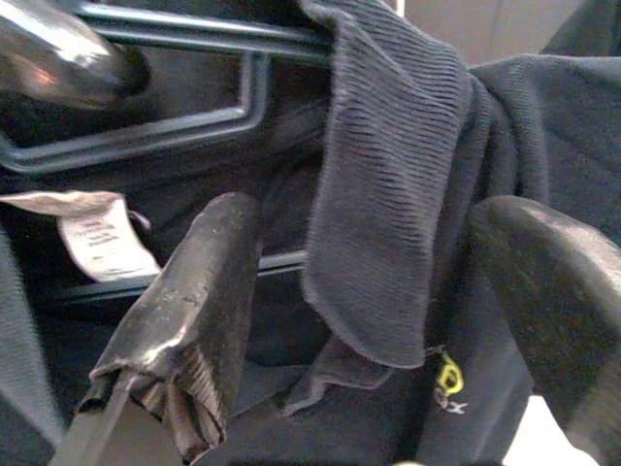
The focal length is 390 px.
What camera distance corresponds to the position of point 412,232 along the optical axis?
9.7 centimetres

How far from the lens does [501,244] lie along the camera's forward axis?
0.282 ft

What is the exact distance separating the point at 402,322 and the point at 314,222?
37mm

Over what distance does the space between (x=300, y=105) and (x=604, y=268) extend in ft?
0.276

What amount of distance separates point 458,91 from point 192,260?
7.5 cm

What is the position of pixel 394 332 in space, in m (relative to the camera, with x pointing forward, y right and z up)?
(0.105, 0.022, -0.027)

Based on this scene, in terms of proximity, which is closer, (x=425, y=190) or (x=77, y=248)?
(x=425, y=190)

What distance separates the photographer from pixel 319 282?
9.8 centimetres

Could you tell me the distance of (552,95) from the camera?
0.369 ft

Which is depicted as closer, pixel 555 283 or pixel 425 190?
pixel 555 283

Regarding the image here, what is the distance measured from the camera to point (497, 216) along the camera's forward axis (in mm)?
87

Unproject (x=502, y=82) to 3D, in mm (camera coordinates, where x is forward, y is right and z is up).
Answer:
(111, 54, 42)

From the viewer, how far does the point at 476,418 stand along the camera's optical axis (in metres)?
0.149

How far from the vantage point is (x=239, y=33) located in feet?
0.284

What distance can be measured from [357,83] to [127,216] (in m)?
0.085

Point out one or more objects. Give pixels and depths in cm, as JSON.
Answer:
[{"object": "white label", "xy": [102, 238], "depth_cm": 12.7}]

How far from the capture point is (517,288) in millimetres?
81

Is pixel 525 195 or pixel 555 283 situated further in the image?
pixel 525 195
